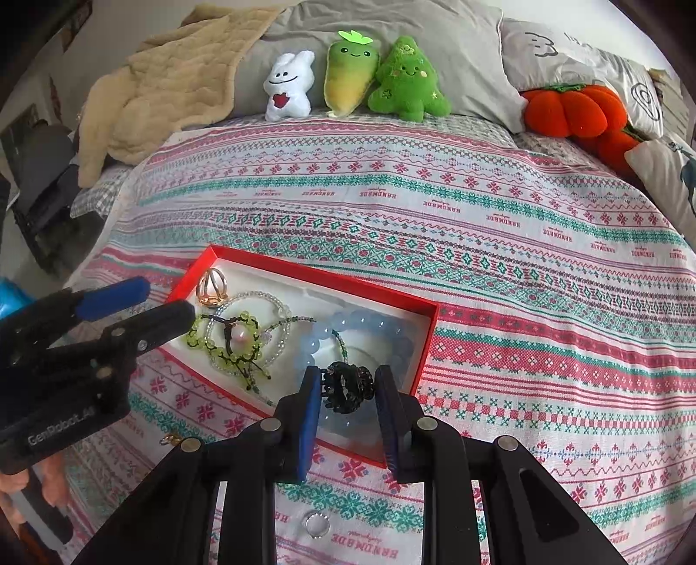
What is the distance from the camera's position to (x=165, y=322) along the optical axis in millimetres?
110

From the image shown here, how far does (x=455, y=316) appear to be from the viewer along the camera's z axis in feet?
0.63

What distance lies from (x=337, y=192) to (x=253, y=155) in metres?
0.17

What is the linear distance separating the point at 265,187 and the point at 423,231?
0.21m

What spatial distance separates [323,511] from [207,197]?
403 millimetres

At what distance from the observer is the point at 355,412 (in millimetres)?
129

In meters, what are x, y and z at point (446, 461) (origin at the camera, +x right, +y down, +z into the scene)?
(0.026, 0.042, 0.060)

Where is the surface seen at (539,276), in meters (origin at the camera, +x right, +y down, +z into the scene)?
(0.181, -0.028, 0.208)

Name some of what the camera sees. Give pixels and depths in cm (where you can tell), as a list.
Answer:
- black ring [348,386]
- silver ring [317,524]
- green bead bracelet [226,343]
- pale blue bead bracelet [348,324]
- red box [417,343]: 14.7 cm
- small gold ring [172,439]

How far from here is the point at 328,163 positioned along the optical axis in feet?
1.03

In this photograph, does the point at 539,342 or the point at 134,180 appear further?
the point at 134,180

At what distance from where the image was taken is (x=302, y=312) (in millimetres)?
171

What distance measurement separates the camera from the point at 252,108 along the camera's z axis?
0.53 metres

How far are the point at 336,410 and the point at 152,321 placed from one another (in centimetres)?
9.8

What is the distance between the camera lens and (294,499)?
0.13 metres

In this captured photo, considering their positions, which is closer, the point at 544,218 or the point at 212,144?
the point at 544,218

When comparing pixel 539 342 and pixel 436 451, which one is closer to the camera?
pixel 436 451

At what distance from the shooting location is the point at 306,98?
44.8cm
